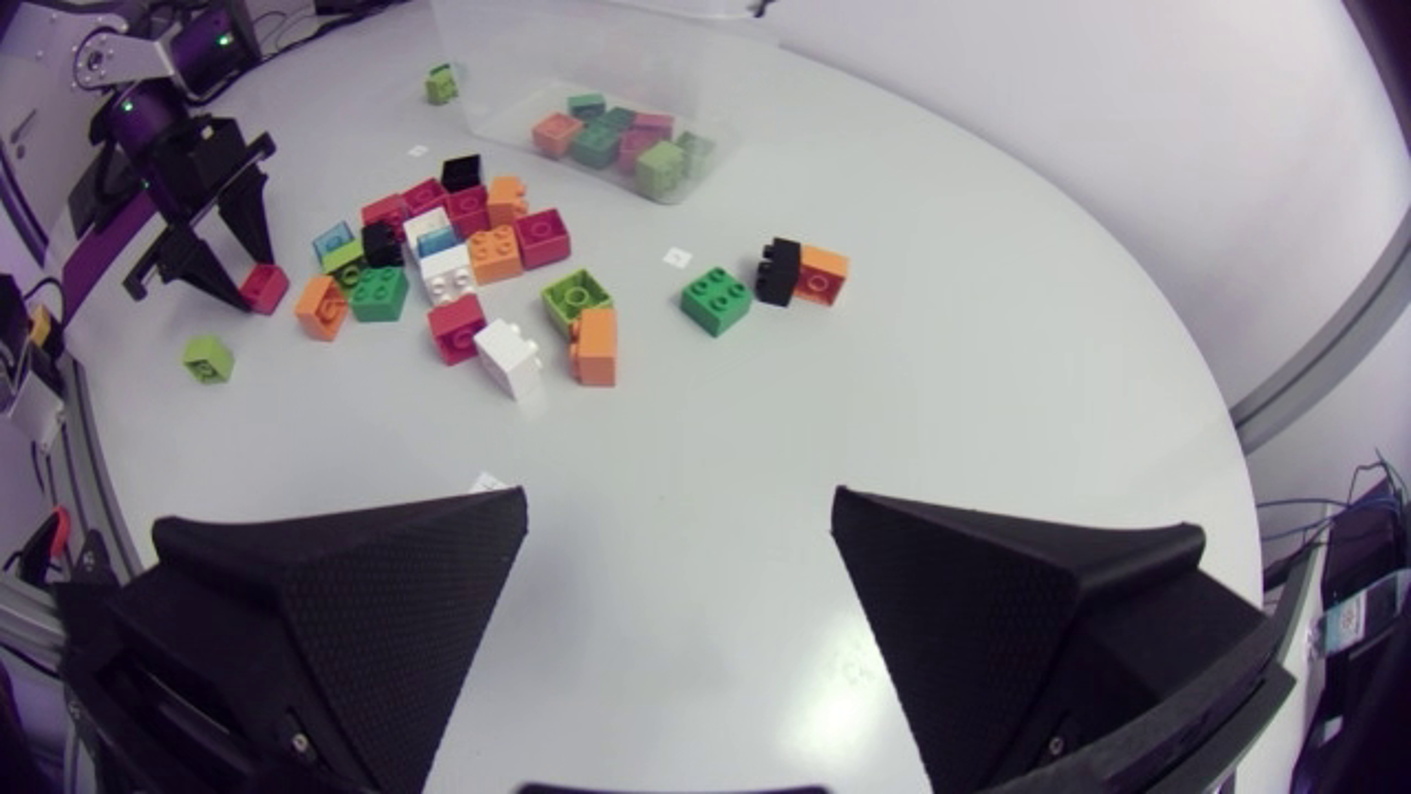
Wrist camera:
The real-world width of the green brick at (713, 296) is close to 0.035m.
